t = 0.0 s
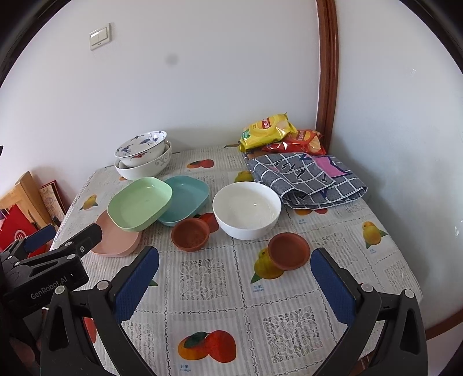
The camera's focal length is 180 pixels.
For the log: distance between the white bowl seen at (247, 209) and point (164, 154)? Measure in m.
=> Around 0.288 m
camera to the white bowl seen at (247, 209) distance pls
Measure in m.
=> Around 0.363 m
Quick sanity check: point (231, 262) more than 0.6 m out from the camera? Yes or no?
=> No
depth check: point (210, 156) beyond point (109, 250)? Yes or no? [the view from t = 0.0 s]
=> Yes
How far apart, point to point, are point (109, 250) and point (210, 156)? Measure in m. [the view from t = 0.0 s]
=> Around 0.417 m
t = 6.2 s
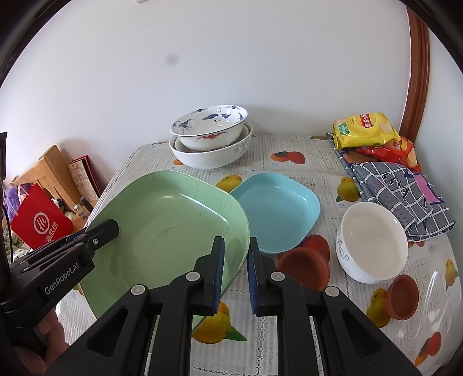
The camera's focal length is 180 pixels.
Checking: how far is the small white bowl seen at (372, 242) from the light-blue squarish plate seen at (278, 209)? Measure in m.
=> Around 0.177 m
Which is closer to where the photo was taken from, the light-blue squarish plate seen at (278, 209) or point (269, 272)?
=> Point (269, 272)
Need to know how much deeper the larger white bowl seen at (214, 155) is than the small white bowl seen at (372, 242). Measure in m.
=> Around 0.112 m
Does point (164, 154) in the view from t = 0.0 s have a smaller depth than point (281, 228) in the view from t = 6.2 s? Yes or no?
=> No
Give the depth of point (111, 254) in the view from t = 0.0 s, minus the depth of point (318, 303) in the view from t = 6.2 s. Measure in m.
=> 0.216 m
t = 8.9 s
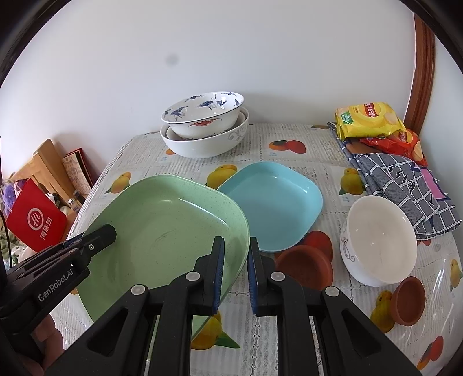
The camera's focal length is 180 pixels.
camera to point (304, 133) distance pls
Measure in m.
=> Around 0.407 m
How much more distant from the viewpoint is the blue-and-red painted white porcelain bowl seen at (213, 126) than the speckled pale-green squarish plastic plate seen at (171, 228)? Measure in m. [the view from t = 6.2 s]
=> Around 0.297 m
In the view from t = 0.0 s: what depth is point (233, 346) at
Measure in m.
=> Around 0.184 m
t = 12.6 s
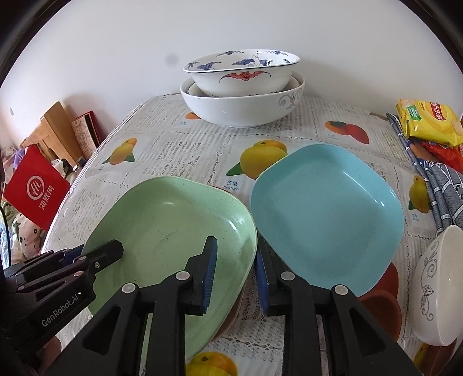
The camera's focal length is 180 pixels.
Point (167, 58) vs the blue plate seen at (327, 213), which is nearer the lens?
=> The blue plate seen at (327, 213)
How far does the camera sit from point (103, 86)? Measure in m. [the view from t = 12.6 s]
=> Around 0.379 m
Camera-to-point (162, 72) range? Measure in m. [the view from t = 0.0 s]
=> Around 0.448 m
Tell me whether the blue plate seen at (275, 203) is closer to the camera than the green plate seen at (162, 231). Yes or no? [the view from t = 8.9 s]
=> No
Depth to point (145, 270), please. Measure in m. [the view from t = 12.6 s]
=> Around 0.140 m
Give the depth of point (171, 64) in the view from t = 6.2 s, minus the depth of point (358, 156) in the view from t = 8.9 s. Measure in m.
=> 0.082 m
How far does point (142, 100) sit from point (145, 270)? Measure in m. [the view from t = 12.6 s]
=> Around 0.485 m
